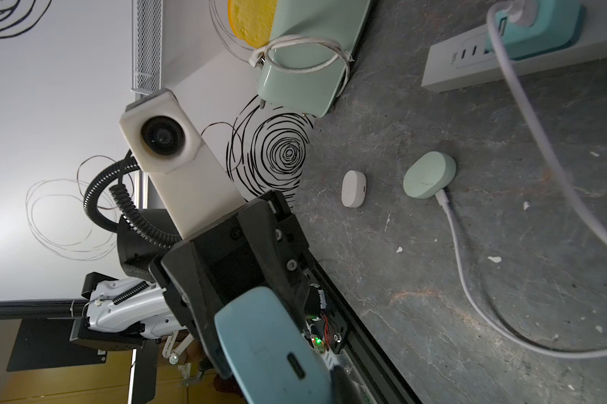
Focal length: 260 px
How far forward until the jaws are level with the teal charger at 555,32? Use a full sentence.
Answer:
Depth-wise, along the approach, the teal charger at 555,32 lies in front of the fingers by 0.179 m.
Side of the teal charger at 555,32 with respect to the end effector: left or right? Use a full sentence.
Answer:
In the photo, the teal charger at 555,32 is found to the right of the gripper.
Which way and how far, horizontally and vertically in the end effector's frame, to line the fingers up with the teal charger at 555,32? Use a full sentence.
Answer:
Move the gripper 0.211 m to the right and 0.126 m up.
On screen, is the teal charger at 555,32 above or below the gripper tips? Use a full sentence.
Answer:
In the image, the teal charger at 555,32 is above the gripper tips.
